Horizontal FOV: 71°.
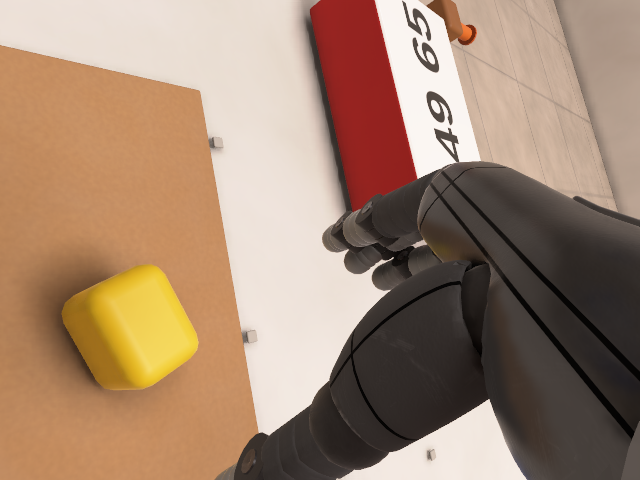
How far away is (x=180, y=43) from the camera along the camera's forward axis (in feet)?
1.612

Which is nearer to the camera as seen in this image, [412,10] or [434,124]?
[434,124]

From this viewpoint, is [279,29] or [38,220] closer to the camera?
[38,220]

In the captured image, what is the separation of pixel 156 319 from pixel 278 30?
1.504 ft

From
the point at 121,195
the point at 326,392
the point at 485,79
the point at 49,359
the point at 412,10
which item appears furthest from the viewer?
the point at 485,79

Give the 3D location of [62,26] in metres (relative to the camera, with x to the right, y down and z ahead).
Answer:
(-0.231, -0.192, 0.404)

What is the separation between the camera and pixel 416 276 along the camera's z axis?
83 millimetres

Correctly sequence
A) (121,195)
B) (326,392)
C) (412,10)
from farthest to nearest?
(412,10), (121,195), (326,392)

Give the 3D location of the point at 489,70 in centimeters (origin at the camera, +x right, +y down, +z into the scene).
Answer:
(46.3, -46.3, 122.8)

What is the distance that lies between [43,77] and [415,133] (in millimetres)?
396

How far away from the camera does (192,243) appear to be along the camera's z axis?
1.431ft

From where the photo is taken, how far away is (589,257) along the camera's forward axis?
61 mm

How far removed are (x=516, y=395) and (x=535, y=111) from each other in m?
1.587

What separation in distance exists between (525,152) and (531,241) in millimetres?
1343

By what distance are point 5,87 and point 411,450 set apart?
59.2 cm

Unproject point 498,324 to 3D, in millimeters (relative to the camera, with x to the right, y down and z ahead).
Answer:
(26, 12, 65)

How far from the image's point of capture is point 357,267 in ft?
0.607

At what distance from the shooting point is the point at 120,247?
38.7 centimetres

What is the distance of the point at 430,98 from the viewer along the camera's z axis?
2.040 ft

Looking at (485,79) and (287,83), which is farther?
(485,79)

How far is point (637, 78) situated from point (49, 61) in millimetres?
2202

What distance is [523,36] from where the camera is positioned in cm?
155.7

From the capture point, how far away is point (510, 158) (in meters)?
1.175
